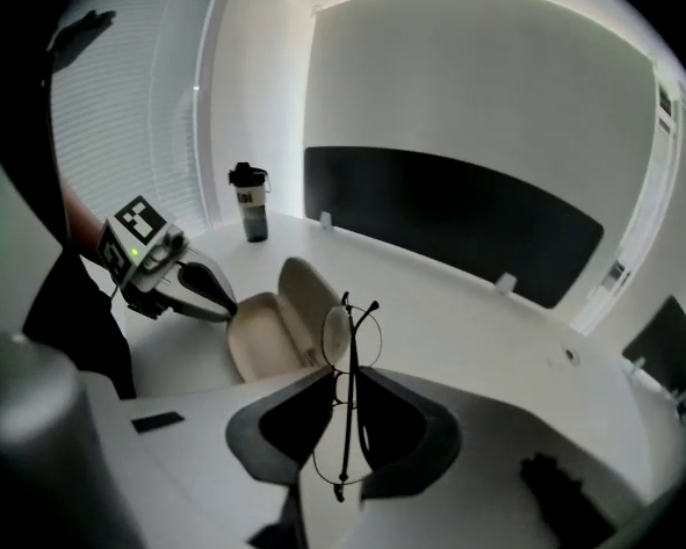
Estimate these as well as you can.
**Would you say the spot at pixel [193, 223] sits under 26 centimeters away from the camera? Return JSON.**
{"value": false}

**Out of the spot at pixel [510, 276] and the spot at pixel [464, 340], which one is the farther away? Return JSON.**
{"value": "spot at pixel [510, 276]"}

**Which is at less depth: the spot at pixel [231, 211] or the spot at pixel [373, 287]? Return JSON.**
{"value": "spot at pixel [373, 287]"}

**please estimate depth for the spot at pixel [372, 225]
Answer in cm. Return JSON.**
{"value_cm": 46.7}

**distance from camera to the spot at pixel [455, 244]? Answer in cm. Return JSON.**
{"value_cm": 36.4}

